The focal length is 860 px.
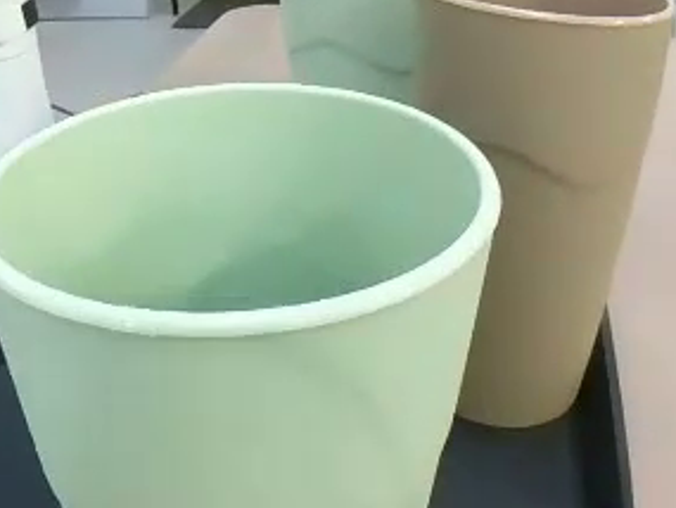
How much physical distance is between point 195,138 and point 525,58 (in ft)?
0.35

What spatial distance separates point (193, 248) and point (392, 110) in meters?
0.05

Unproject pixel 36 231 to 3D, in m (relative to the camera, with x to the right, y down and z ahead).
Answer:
(-0.055, -0.005, 0.151)

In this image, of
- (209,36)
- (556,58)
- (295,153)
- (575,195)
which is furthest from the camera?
(209,36)

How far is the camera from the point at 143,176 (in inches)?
6.80

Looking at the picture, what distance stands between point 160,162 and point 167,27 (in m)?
3.85

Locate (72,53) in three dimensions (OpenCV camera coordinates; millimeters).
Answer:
(-1128, -889, 3552)

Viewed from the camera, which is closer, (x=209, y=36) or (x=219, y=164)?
(x=219, y=164)

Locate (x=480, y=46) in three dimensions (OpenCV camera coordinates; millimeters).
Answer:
(42, -59, 240)

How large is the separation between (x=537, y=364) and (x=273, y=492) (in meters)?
0.20

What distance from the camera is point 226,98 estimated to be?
17.3cm

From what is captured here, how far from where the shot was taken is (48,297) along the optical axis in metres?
0.11

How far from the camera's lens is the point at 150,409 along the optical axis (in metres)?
0.11

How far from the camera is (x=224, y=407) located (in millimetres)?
109

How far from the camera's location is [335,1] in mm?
327

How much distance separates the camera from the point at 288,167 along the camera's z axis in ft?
0.58

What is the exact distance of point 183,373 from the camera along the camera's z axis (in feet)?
0.35

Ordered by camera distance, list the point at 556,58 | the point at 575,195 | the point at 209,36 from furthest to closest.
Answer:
the point at 209,36, the point at 575,195, the point at 556,58

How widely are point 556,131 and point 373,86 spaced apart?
0.11 metres

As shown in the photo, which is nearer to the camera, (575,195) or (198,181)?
(198,181)

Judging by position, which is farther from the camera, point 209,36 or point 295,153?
point 209,36

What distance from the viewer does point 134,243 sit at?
178 mm

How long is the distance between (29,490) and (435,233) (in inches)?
7.76
